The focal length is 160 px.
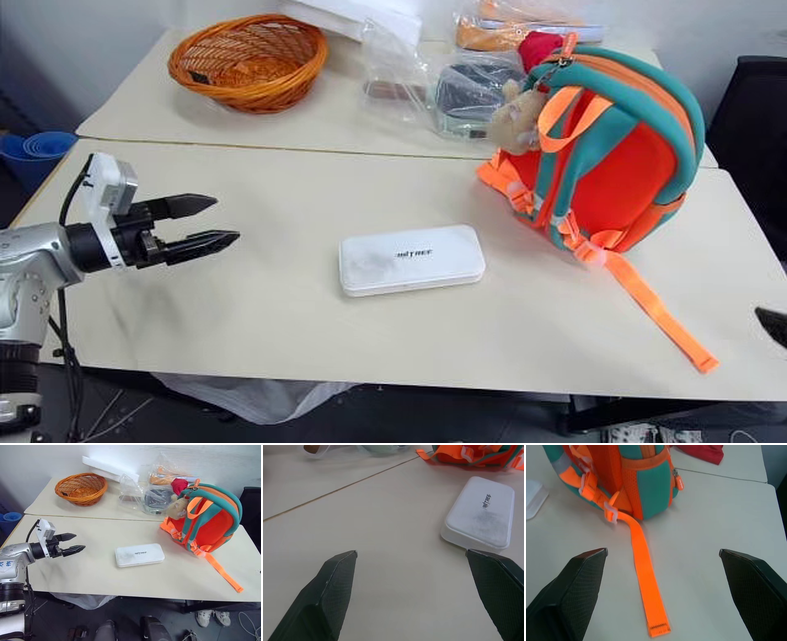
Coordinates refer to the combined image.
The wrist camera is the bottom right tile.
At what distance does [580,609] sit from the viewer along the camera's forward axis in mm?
67

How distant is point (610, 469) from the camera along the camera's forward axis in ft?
0.65

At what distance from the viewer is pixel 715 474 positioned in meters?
0.35

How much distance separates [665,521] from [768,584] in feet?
0.68

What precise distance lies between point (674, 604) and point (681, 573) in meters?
0.04

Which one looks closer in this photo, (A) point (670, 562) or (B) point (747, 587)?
(B) point (747, 587)

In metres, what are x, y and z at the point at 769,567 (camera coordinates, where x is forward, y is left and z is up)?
(0.069, -0.050, -0.011)

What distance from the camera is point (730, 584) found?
0.09 meters

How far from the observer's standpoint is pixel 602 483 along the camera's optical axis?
0.23 m

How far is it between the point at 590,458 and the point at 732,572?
22.8 cm

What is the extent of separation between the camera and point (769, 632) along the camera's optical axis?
60mm

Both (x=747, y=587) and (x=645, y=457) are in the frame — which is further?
(x=645, y=457)

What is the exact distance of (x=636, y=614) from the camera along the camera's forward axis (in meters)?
0.18

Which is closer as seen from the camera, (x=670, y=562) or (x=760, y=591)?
(x=760, y=591)

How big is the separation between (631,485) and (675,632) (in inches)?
7.10

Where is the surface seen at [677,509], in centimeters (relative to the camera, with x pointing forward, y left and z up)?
(27.6, -4.0, 5.7)

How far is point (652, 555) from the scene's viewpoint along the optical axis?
0.737ft
